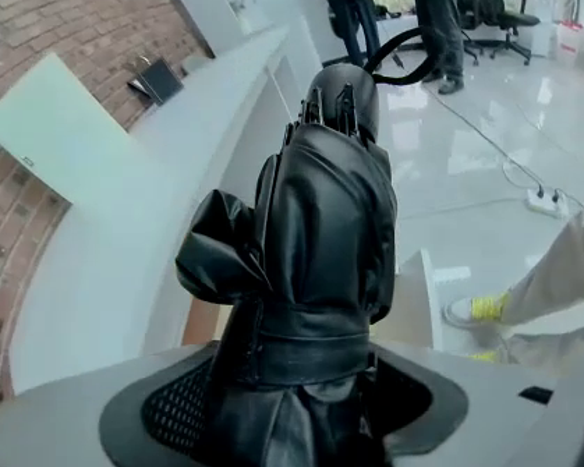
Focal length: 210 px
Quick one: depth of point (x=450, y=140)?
It's about 97.9 cm away.

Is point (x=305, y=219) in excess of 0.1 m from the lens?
No.

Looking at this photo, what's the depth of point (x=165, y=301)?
It's roughly 17.0 cm from the lens.

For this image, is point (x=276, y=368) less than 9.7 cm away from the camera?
Yes.

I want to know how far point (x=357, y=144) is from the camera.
9.9 cm or so.

